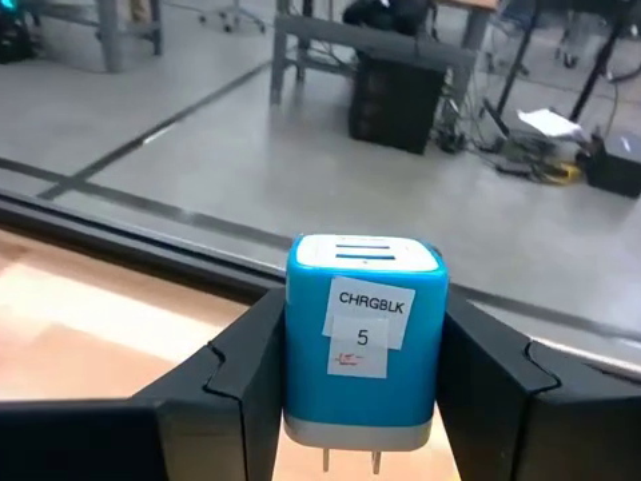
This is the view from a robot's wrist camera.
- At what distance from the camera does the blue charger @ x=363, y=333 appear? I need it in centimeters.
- ~8.6 centimeters.
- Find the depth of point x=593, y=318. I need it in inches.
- ~65.6 inches.
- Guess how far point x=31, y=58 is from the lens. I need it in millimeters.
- ~3068 millimeters.
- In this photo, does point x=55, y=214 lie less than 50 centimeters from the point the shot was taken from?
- Yes.
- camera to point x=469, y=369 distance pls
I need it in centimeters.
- ~7.6 centimeters.
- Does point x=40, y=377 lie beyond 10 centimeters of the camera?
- Yes.
